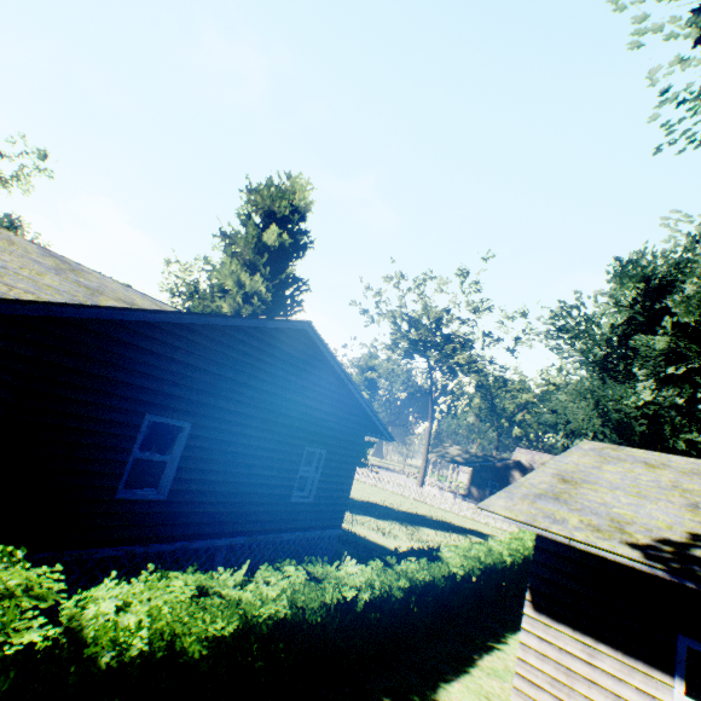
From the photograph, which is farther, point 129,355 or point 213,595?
point 129,355

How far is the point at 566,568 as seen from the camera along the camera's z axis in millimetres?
6704

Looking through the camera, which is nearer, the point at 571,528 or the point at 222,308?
the point at 571,528

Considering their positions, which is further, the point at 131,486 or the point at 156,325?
the point at 131,486

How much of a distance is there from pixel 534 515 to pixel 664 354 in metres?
15.0

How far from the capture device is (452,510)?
124ft

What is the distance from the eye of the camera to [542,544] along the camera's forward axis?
7058 mm

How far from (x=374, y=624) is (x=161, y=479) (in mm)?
9832

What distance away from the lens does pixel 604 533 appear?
5840 mm

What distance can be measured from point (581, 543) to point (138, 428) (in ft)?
25.4

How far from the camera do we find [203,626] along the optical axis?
4452 mm

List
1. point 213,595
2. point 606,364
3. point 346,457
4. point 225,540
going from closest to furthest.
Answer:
point 213,595 → point 225,540 → point 346,457 → point 606,364

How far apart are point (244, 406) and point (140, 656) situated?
226 inches

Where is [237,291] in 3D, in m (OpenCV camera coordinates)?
(-6.81, -3.51, 23.28)

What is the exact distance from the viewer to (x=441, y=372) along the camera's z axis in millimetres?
44641

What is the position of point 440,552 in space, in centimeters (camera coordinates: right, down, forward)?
(237, 535, 1017)

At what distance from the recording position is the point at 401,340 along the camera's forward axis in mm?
40548

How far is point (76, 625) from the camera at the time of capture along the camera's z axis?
3.82 meters

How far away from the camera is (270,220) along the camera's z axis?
1030 inches

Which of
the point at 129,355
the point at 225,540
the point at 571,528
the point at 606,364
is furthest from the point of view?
the point at 606,364

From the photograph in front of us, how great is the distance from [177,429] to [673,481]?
61.3 feet

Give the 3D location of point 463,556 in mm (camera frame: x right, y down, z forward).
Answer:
(3296, 6032, 11257)

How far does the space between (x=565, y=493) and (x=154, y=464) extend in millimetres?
15117
